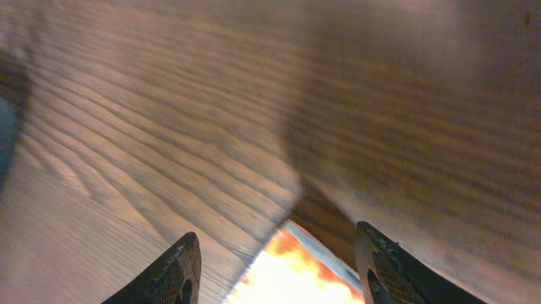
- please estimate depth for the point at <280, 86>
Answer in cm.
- 15.2 cm
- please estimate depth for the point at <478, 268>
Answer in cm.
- 11.5 cm
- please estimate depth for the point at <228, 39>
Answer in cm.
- 16.6 cm
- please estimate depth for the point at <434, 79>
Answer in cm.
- 12.5 cm
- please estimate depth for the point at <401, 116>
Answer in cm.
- 12.9 cm
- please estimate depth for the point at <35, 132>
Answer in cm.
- 23.1 cm
